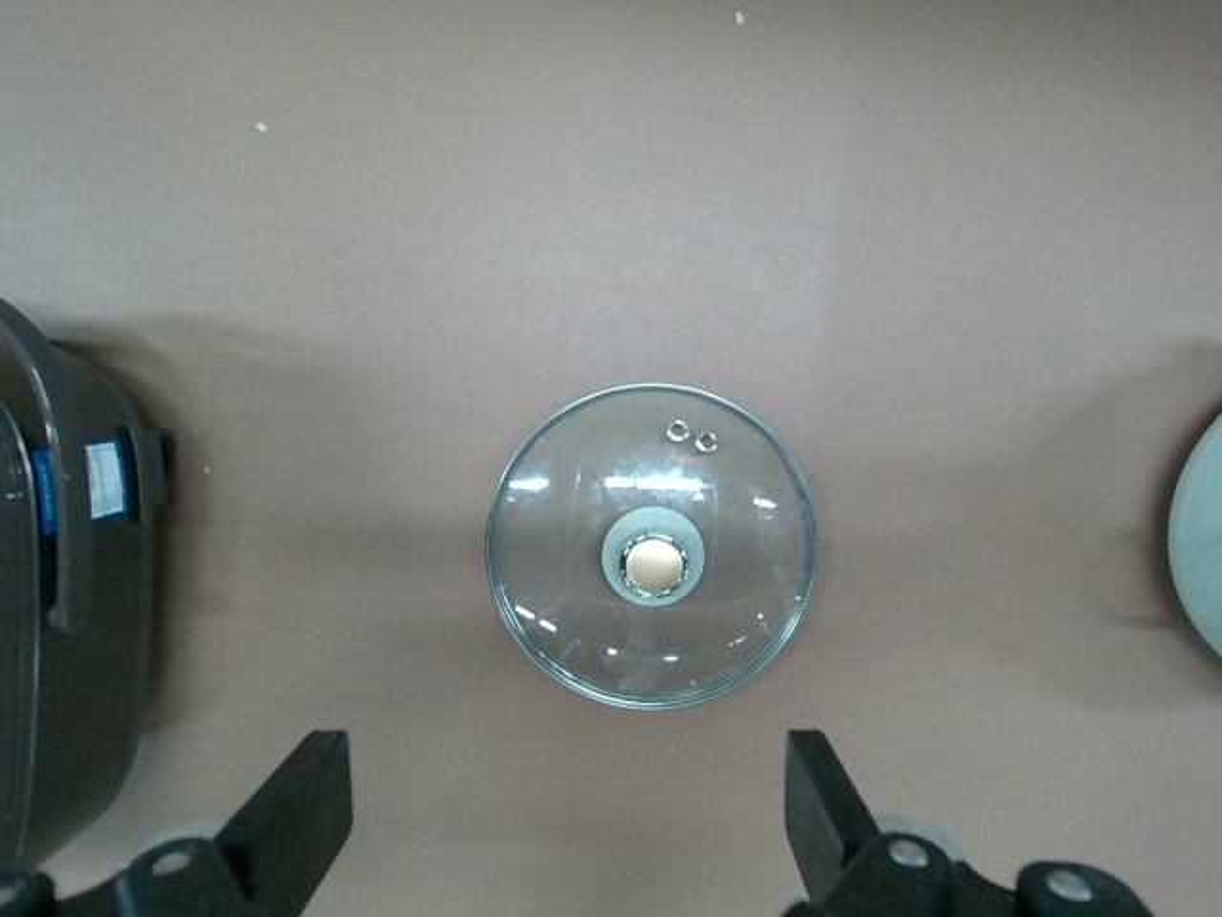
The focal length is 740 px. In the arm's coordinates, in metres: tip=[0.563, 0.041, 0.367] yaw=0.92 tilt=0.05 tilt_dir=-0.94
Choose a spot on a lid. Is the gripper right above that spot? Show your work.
Lid: pixel (652, 524)
Where the gripper would land: (610, 482)
Gap right in the image: about 0.028 m
Gap up in the image: about -0.024 m
Image right, in the arm's axes = (cos(yaw), sin(yaw)) = (cos(0.92), sin(0.92)) = (0.606, 0.796)
Image up, in the arm's axes = (-sin(yaw), cos(yaw)) = (-0.796, 0.606)
Move = gap right * image right + gap up * image up = 0.028 * (0.606, 0.796) + (-0.024) * (-0.796, 0.606) = (0.036, 0.008) m
Target = tip + move = (0.563, 0.041) + (0.036, 0.008) = (0.599, 0.049) m
Distance to move = sqrt(0.036^2 + 0.008^2) = 0.037 m
Lined up (within 0.02 m)? 0.037 >= 0.02, so no
